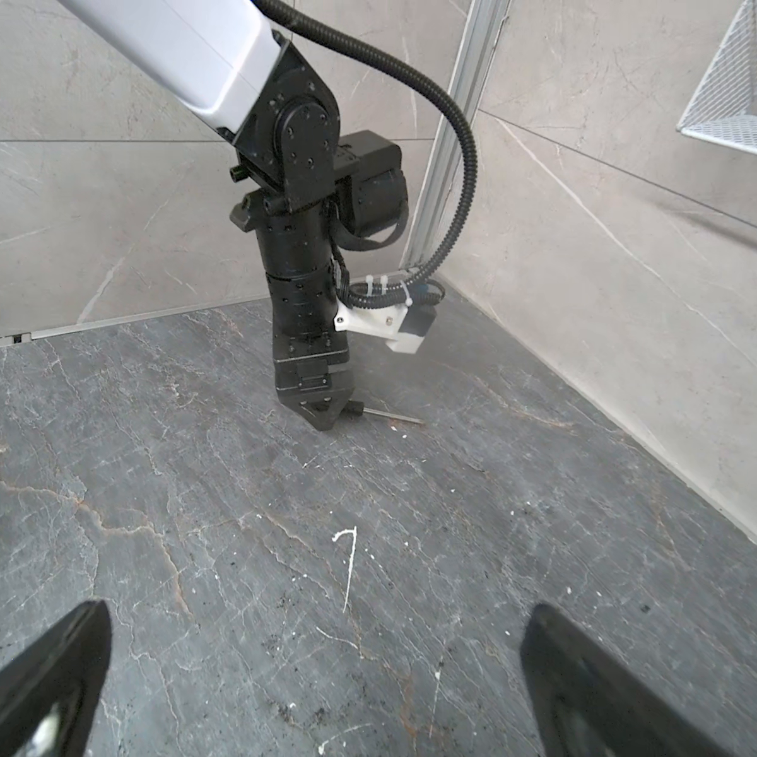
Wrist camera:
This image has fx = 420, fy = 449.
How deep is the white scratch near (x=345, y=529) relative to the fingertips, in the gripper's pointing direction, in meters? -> 0.212 m
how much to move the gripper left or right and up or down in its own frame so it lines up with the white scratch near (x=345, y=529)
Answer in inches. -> right by 1.0 in / down by 7.5 in
